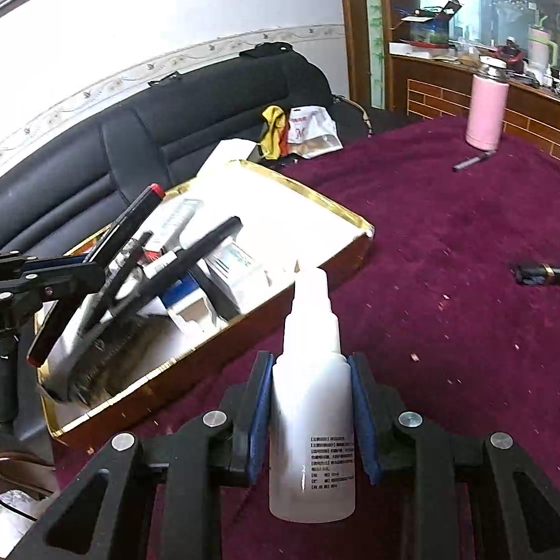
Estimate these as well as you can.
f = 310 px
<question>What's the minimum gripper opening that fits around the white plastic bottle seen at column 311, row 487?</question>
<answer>about 0.027 m</answer>
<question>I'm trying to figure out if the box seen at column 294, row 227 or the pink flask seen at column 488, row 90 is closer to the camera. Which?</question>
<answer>the box</answer>
